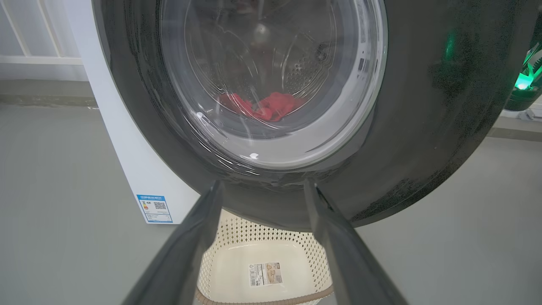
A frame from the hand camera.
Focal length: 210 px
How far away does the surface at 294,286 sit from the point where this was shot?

about 457 mm

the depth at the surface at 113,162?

about 735 mm

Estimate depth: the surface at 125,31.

about 270 mm

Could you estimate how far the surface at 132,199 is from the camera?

about 615 mm

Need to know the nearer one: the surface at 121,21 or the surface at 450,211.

the surface at 121,21

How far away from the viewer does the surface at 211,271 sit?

about 478 mm

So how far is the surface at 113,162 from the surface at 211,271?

about 553 mm

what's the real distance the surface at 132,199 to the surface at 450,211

about 1045 mm

